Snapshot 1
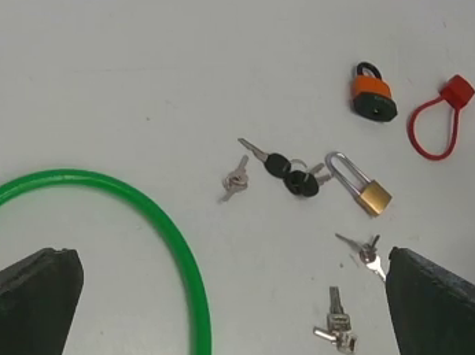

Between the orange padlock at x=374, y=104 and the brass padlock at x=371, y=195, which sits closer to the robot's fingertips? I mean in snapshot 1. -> The brass padlock
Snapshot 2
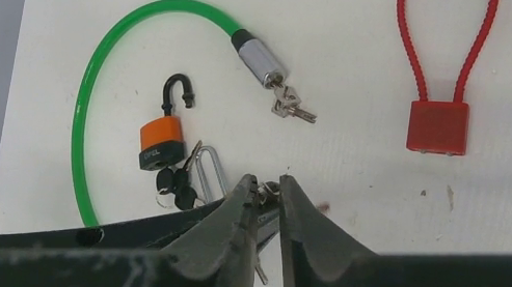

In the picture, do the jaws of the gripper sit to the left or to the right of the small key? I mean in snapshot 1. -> Left
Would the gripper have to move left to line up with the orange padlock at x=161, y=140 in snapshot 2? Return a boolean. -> True
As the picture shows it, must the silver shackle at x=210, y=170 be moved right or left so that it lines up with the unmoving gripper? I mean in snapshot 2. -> Right
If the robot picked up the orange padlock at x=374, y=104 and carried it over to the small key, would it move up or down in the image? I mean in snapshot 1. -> Down
